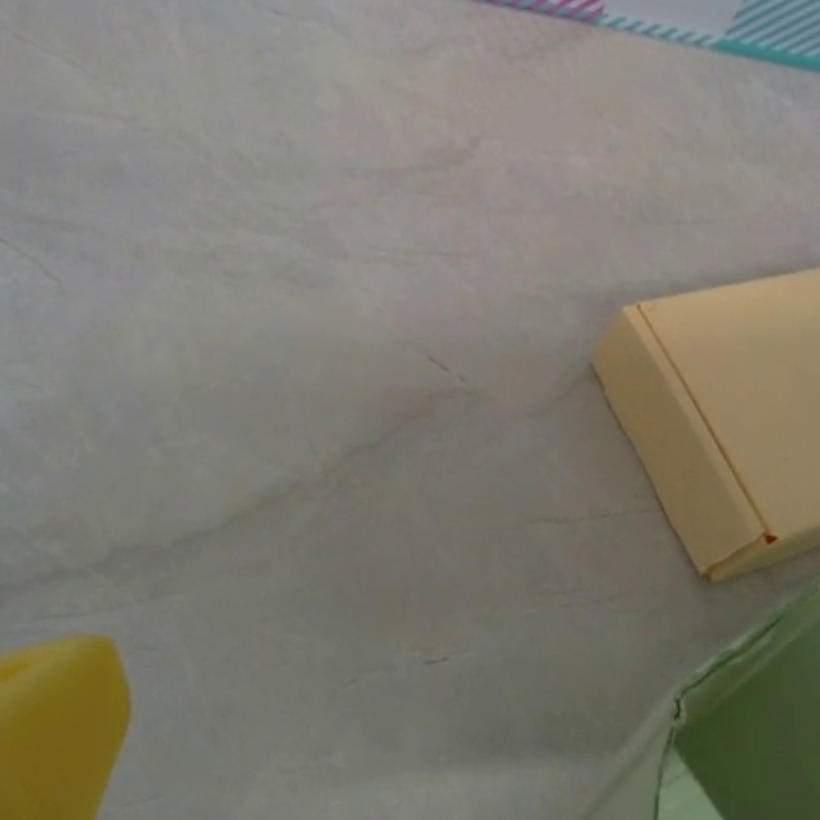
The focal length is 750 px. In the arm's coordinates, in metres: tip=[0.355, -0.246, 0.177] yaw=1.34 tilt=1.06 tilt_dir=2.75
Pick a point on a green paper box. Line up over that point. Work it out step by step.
Green paper box: at (762, 756)
Spot straight below the gripper: (348, 795)
Gap right in the image ≈ 0.041 m
Gap up in the image ≈ -0.008 m (measured in the arm's xy plane; from this camera angle, the point appears above the landing spot)
Image right, in the arm's axes = (cos(yaw), sin(yaw)) = (cos(1.34), sin(1.34)) = (0.229, 0.973)
Image up, in the arm's axes = (-sin(yaw), cos(yaw)) = (-0.973, 0.229)
Move = gap right × image right + gap up × image up = 0.041 × (0.229, 0.973) + (-0.008) × (-0.973, 0.229) = (0.017, 0.038) m
New position = tip + move = (0.355, -0.246) + (0.017, 0.038) = (0.372, -0.208) m
Distance to move = √(0.017² + 0.038²) = 0.042 m
Lined up before the move (within 0.02 m)? 0.042 ≥ 0.02, so no
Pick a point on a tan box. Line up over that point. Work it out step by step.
Tan box: at (792, 409)
Spot straight below the gripper: (348, 795)
Gap right in the image ≈ 0.146 m
Gap up in the image ≈ 0.126 m
Image right, in the arm's axes = (cos(yaw), sin(yaw)) = (cos(1.34), sin(1.34)) = (0.229, 0.973)
Image up, in the arm's axes = (-sin(yaw), cos(yaw)) = (-0.973, 0.229)
Move = gap right × image right + gap up × image up = 0.146 × (0.229, 0.973) + 0.126 × (-0.973, 0.229) = (-0.089, 0.171) m
New position = tip + move = (0.355, -0.246) + (-0.089, 0.171) = (0.266, -0.075) m
Distance to move = √((-0.089)² + 0.171²) = 0.193 m
Lined up before the move (within 0.02 m)? 0.193 ≥ 0.02, so no
